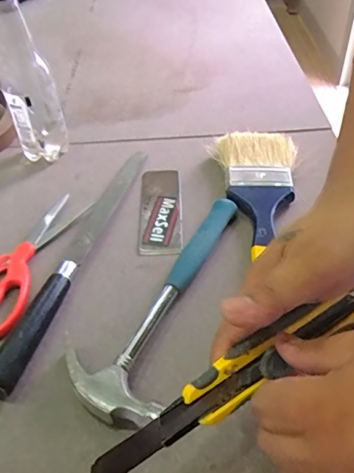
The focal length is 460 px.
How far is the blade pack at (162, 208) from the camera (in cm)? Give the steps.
Edges: (160, 170), (160, 255)
Actual span ~ 9.3 cm
Apparent span = 255 - 170 = 85 px
Distance = focal length * actual span / apparent span = 460 * 9.3 / 85 = 50.3 cm
